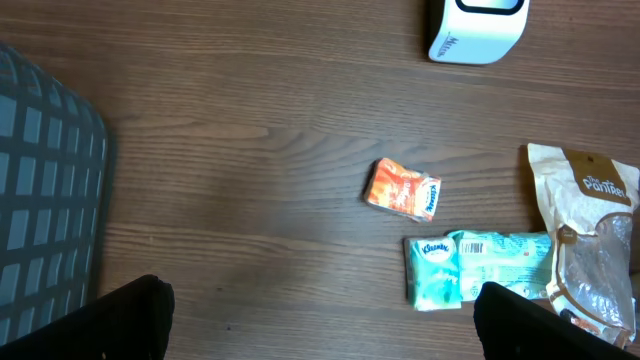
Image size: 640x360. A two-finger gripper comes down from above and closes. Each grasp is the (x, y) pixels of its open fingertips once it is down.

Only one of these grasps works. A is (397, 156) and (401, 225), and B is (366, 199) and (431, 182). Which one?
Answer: A

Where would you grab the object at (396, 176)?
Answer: [[389, 220], [408, 162]]

